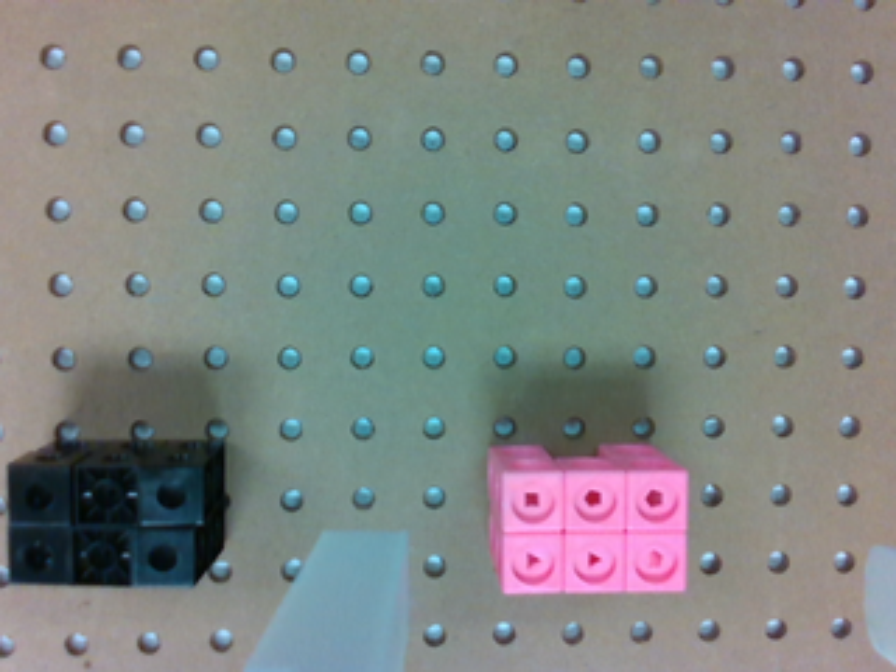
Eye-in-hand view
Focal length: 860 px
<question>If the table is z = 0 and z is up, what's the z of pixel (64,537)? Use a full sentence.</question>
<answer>Measured up from the table, pixel (64,537) is at 0.037 meters.</answer>
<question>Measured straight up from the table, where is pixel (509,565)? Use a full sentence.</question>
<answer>Pixel (509,565) is 0.039 meters above the table.</answer>
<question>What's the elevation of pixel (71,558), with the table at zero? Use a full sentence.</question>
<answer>Measured up from the table, pixel (71,558) is at 0.037 meters.</answer>
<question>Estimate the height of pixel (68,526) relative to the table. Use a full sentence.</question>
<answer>Relative to the table, the height of pixel (68,526) is 0.037 meters.</answer>
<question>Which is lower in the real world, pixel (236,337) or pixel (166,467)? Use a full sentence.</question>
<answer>Of pixel (236,337) and pixel (166,467), pixel (236,337) is lower.</answer>
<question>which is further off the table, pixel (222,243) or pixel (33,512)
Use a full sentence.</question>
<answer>Of pixel (222,243) and pixel (33,512), pixel (33,512) is higher.</answer>
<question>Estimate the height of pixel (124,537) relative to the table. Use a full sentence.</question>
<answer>Measured up from the table, pixel (124,537) is at 0.036 meters.</answer>
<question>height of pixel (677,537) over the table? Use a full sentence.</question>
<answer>Relative to the table, the height of pixel (677,537) is 0.039 meters.</answer>
